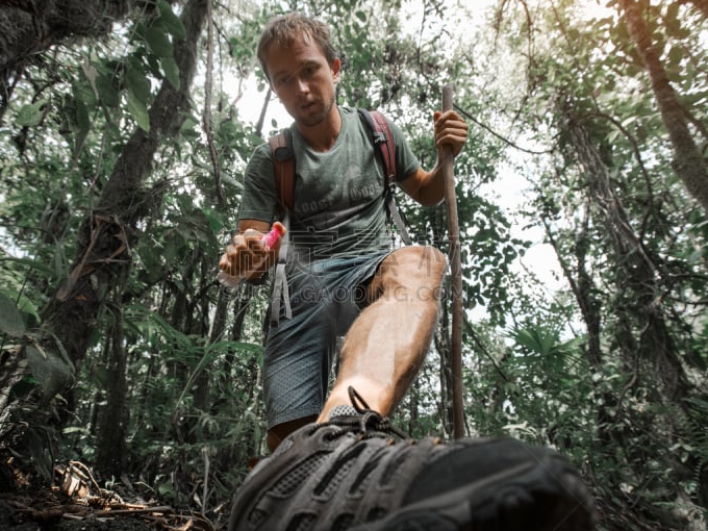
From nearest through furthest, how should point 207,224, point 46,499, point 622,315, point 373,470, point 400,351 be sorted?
1. point 373,470
2. point 400,351
3. point 46,499
4. point 207,224
5. point 622,315

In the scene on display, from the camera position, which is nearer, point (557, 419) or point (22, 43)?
point (22, 43)

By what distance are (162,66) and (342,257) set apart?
129 centimetres

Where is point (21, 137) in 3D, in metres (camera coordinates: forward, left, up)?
(2.48, 1.80, 0.69)

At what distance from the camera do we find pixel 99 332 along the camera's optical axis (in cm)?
266

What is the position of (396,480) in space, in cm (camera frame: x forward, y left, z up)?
(67, -6, -31)

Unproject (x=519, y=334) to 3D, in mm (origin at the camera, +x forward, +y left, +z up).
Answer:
(4276, -1500, -630)

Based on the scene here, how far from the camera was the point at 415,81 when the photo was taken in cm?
580

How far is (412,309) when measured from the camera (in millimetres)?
1279

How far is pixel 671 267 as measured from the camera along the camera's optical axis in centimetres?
420

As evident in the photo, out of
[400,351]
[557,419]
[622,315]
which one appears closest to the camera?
[400,351]

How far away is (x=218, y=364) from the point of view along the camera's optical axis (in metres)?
4.25

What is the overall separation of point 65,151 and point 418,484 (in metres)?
5.93

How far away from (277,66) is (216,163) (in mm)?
556

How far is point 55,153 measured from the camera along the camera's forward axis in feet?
15.3

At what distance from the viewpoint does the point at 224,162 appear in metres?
4.25

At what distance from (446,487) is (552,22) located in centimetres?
498

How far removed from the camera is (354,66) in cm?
524

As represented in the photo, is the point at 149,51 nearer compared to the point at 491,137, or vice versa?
the point at 149,51

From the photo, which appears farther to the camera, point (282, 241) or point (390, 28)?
point (390, 28)

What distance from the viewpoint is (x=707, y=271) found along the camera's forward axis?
3.76 meters

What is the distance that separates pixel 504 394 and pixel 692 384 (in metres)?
1.53

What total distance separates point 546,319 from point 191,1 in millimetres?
4731
